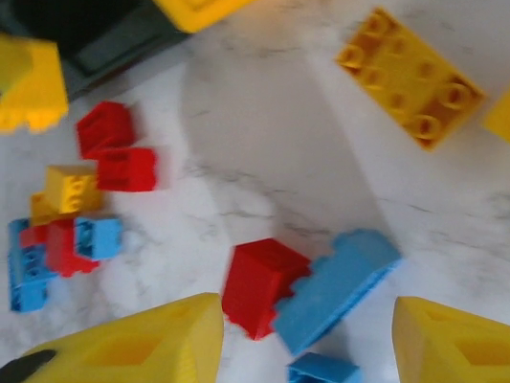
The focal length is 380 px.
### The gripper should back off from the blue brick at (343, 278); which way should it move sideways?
left

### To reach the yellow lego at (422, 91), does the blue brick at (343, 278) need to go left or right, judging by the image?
right

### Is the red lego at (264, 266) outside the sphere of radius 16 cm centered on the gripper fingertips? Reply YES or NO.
NO

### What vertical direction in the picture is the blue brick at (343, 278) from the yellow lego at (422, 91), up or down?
down

